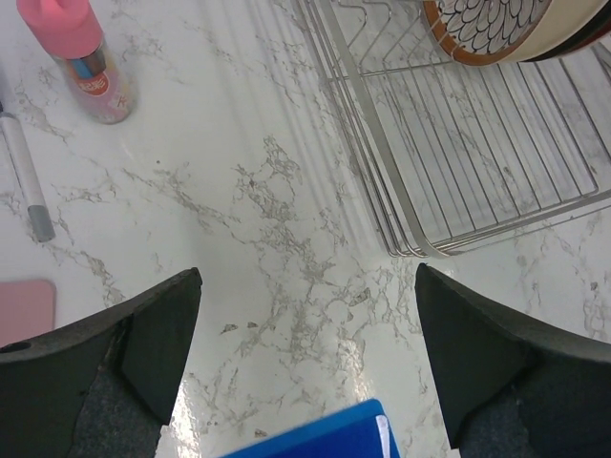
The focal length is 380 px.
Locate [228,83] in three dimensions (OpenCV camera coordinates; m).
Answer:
(-0.086, -0.154, 0.389)

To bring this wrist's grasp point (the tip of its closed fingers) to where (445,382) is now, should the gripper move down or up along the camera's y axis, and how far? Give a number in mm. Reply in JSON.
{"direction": "down", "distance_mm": 29}

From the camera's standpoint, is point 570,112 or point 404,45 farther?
point 570,112

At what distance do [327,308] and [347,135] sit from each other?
0.594 ft

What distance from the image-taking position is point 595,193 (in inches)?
18.00

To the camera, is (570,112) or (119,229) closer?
(119,229)

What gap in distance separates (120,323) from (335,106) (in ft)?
1.18

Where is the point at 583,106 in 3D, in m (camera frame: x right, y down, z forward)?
(0.362, -0.165, 0.491)

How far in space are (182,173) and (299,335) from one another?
188mm

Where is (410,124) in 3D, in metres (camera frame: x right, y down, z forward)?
(0.113, -0.121, 0.425)

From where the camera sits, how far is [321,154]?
1.286 ft

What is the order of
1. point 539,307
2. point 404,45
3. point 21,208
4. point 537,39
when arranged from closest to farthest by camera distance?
point 21,208 → point 537,39 → point 539,307 → point 404,45

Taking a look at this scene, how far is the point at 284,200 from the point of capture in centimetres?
37.1

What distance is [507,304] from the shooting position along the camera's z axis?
15.53 inches

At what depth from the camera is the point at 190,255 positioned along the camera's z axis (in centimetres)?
33.9

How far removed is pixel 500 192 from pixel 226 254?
0.32 m

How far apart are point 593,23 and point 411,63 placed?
0.17 m

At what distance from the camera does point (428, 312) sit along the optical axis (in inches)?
5.29

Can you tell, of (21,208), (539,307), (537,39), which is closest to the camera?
(21,208)

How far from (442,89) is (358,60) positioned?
108 mm

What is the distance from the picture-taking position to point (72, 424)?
71 millimetres

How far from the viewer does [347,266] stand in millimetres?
368

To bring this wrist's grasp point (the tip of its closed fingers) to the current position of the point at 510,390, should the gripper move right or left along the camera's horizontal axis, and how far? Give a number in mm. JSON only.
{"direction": "right", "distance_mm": 44}

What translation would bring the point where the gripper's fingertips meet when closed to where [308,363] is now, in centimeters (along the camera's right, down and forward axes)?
(0.0, 10.1, 18.8)

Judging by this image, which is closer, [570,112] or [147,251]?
[147,251]

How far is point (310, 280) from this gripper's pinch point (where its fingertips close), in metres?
0.21

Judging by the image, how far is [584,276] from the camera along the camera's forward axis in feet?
1.39
